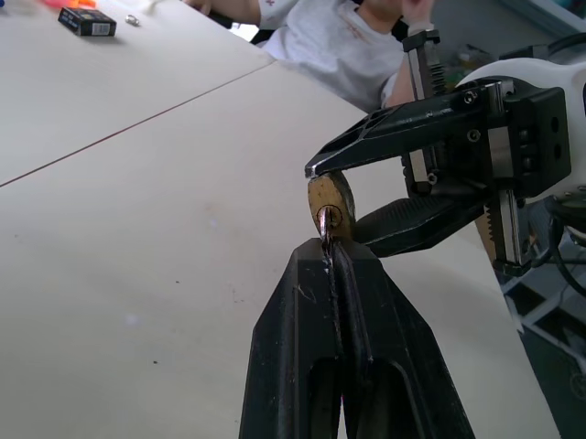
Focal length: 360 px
### between the surface at x=423, y=214 and the key near x=325, y=229 which is further from camera
surface at x=423, y=214

### Find out if the surface at x=142, y=124 is farther than 10 cm from the camera
yes

### Estimate the camera's range to the padlock near x=330, y=196. [cm] No need to be exact.
10

### what's the real distance the key near x=325, y=229 to the padlock near x=330, y=196
[cm] No need to be exact.
1

### The surface at x=103, y=214 is how far from the camera? [cm] No need to be exact.
21

